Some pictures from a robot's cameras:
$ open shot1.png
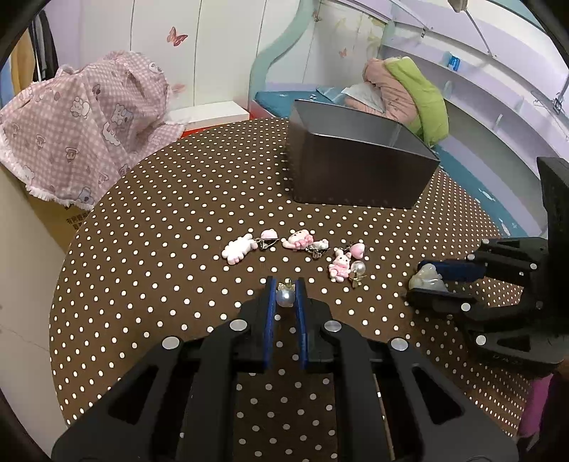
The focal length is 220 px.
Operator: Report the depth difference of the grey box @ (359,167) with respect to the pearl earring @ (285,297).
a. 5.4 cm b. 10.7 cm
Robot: a
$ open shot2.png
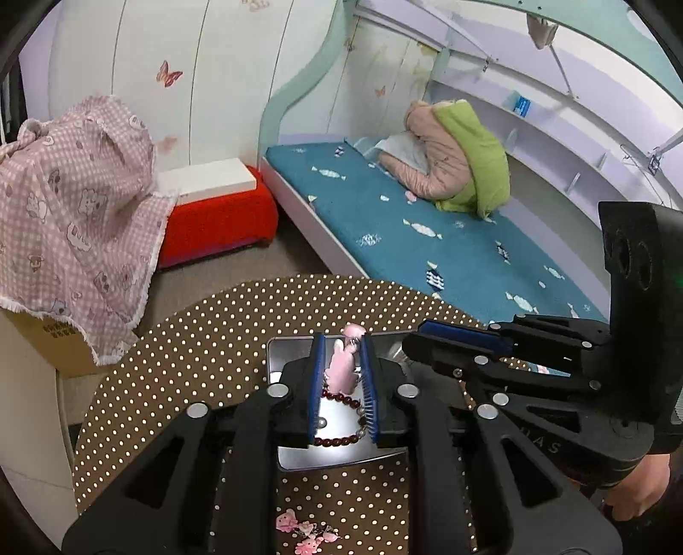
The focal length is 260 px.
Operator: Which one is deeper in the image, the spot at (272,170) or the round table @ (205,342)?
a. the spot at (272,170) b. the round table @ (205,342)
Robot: a
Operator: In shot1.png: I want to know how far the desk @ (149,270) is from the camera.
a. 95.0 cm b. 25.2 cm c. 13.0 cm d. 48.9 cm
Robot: c
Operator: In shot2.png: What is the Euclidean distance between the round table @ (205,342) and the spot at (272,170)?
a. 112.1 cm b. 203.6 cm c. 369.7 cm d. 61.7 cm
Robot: a
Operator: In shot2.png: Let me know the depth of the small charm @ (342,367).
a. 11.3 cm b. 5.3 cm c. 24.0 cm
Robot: a
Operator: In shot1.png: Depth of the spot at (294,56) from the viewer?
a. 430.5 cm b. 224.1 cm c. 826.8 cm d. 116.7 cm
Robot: d
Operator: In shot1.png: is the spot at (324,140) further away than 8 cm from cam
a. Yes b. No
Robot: a
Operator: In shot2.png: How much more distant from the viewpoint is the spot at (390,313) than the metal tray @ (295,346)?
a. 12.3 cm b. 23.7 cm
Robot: a
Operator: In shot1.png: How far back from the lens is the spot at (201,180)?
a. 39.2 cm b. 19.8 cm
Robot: b
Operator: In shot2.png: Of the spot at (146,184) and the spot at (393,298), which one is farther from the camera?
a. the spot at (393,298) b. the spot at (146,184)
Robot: b
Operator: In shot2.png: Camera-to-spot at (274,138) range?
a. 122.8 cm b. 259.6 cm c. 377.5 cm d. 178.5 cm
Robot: a
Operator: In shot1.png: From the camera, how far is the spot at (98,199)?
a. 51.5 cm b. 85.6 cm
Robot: a
